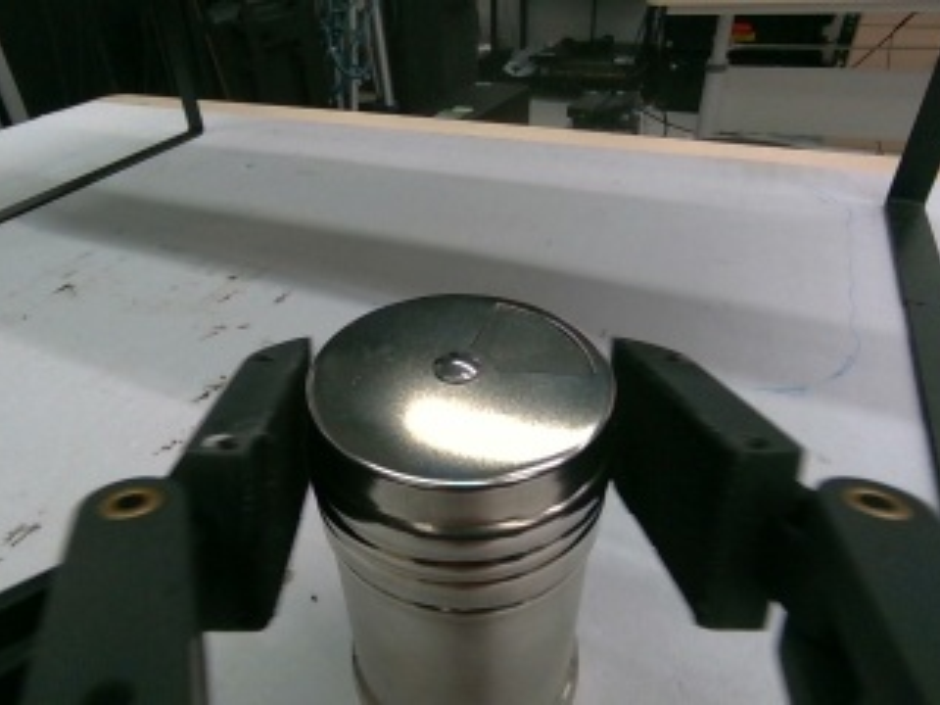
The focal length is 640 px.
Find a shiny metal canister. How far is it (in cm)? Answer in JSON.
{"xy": [459, 389], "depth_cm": 8.2}
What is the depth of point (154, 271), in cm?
29.0
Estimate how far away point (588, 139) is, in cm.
39.1
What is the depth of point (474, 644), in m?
0.080
